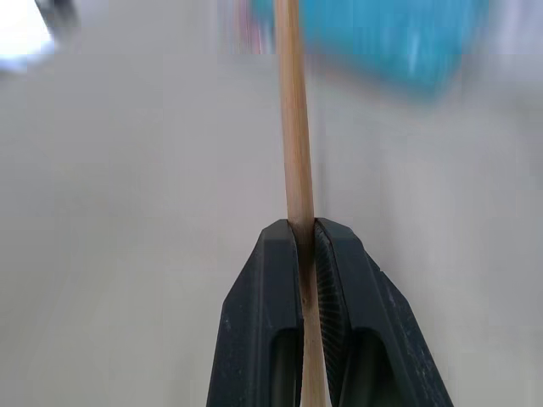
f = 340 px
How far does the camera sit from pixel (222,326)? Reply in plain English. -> Pixel (222,326) has a depth from the camera of 0.061 m.
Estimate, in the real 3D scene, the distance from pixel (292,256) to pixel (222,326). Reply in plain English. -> The segment joining pixel (292,256) and pixel (222,326) has a length of 0.021 m.
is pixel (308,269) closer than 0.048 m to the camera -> nope
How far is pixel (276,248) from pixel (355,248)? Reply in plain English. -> In the real scene, pixel (276,248) and pixel (355,248) are separated by 0.018 m, point to point.
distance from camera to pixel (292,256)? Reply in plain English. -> Pixel (292,256) has a depth from the camera of 0.072 m.
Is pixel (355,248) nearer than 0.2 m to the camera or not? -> yep
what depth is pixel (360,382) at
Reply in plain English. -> Looking through the camera, pixel (360,382) is about 0.062 m away.
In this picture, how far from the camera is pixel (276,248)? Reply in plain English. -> Measured from the camera, pixel (276,248) is 0.074 m away.
